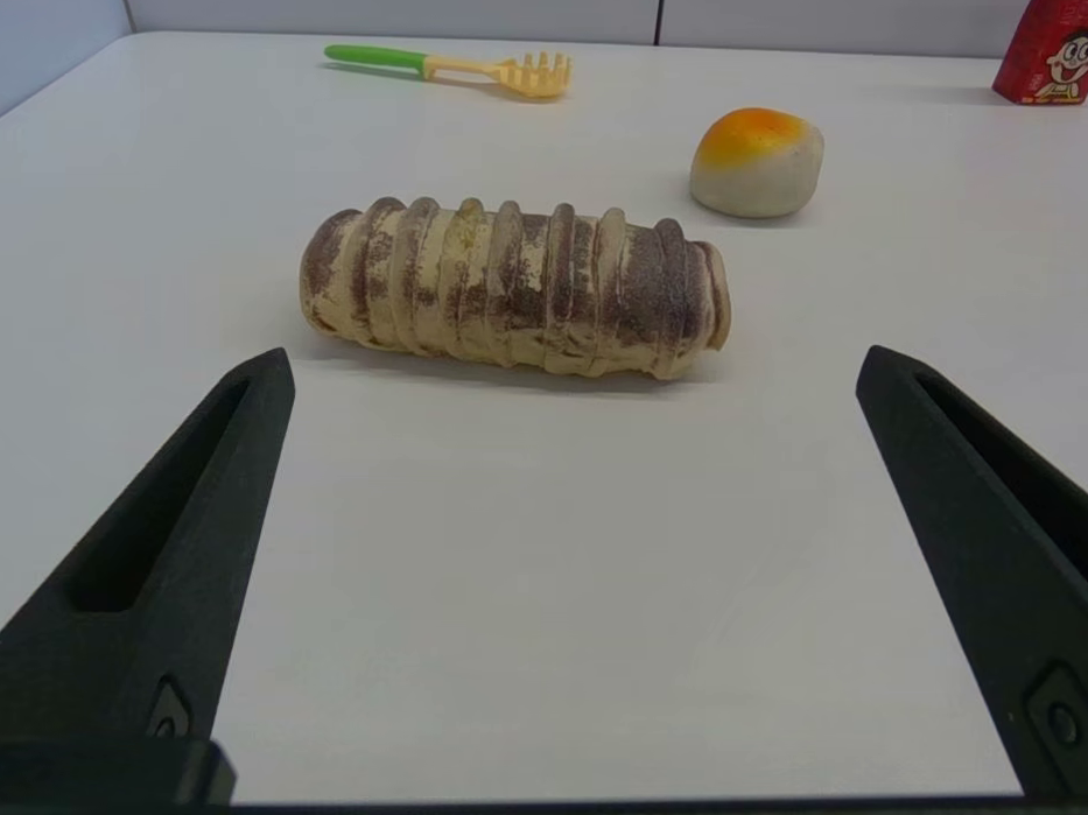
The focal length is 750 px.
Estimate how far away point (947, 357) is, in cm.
31.1
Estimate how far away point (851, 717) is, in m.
0.197
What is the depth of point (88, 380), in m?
0.289
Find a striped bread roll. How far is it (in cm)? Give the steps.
Pixel: (514, 287)
Endpoints: (300, 264), (730, 305)
Apparent span = √((730 - 300)² + (305 - 264)²) = 432 px
True span ≈ 16.0 cm
Distance from the camera = focal length · true span / apparent span = 750 · 16.0 / 432 = 27.8 cm
